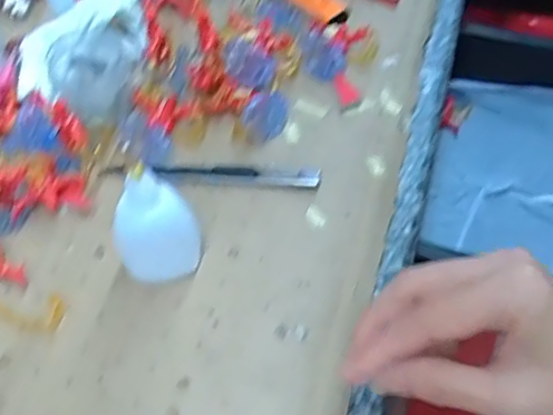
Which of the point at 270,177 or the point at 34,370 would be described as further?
the point at 270,177

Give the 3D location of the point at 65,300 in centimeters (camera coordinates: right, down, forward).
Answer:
(-12.2, 5.4, 37.2)

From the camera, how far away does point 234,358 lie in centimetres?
35.4

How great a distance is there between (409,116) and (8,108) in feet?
0.901

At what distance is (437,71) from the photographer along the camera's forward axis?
483 millimetres

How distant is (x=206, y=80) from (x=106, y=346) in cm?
19.2

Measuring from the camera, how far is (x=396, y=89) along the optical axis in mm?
463

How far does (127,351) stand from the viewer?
0.355 m

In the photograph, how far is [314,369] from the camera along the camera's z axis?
350mm

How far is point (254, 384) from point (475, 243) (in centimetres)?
40.9

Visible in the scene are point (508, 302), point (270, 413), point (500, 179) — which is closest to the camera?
point (508, 302)

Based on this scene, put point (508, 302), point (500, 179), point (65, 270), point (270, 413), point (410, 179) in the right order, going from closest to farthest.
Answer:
point (508, 302)
point (270, 413)
point (65, 270)
point (410, 179)
point (500, 179)

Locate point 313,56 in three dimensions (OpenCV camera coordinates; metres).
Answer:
(0.025, -0.104, 0.458)

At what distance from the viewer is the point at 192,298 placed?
1.225 ft

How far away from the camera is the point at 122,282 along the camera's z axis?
0.380 metres

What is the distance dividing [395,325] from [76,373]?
174 mm

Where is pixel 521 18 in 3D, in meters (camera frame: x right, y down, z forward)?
(0.323, -0.250, 0.898)

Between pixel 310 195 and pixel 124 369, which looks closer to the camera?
pixel 124 369

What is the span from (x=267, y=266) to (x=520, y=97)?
1.670 ft

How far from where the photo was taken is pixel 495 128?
30.37 inches

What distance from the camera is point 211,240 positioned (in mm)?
391

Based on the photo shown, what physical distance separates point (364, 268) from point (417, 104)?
13.8cm
